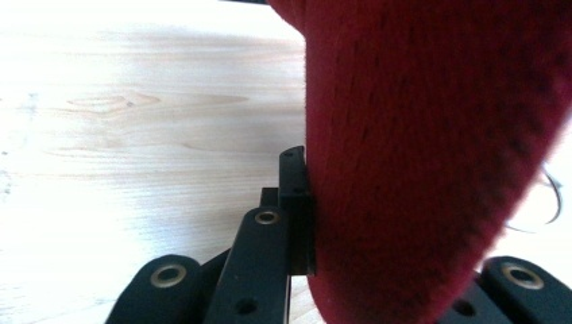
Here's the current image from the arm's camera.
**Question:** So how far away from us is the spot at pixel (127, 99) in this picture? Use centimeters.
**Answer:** The spot at pixel (127, 99) has a depth from the camera of 22.5 cm.

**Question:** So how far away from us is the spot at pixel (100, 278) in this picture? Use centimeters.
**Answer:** The spot at pixel (100, 278) has a depth from the camera of 14.2 cm.

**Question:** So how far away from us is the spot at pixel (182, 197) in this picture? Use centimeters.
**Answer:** The spot at pixel (182, 197) has a depth from the camera of 18.1 cm.

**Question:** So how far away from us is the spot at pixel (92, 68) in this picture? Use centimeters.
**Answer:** The spot at pixel (92, 68) has a depth from the camera of 23.9 cm.

